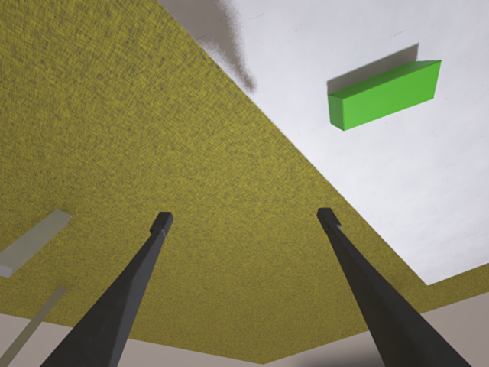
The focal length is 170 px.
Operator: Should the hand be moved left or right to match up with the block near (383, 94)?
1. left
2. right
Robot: 2.
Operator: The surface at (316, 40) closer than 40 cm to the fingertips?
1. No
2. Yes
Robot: 2.
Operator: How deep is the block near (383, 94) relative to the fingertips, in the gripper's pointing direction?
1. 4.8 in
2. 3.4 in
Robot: 1.
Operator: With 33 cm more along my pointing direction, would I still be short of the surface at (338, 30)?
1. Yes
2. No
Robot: 2.
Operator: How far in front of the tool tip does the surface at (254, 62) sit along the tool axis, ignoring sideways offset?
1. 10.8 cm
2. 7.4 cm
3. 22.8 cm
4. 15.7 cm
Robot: 4.
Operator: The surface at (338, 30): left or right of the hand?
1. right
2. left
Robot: 1.
